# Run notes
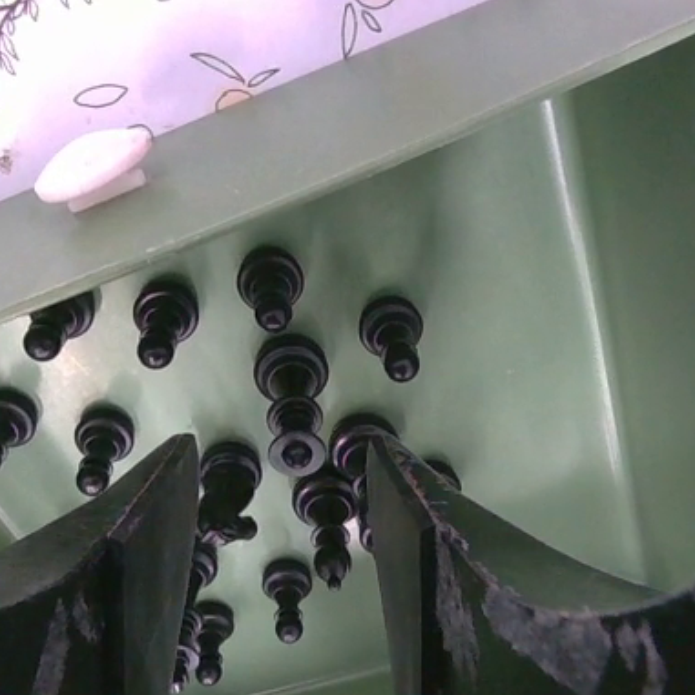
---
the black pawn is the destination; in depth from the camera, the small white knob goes farther
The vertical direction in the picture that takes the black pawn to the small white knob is up.
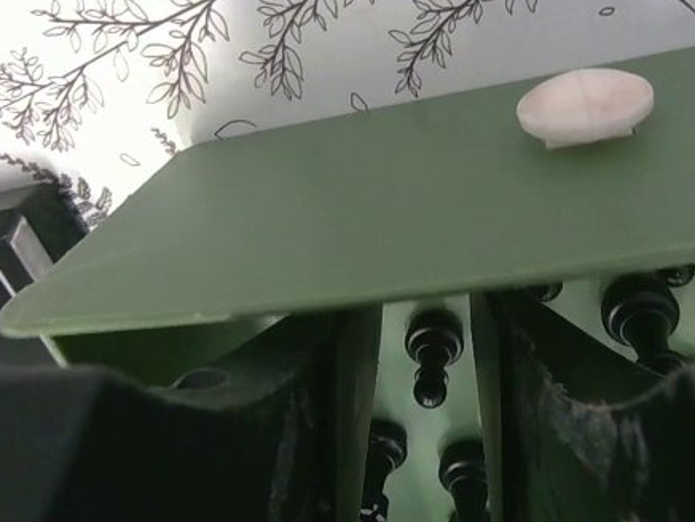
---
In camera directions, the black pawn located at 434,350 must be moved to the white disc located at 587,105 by 2.5 centimeters right, 5.5 centimeters up and 5.7 centimeters back.
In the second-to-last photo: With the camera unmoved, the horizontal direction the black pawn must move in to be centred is right.
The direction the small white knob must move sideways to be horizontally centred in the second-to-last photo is right.
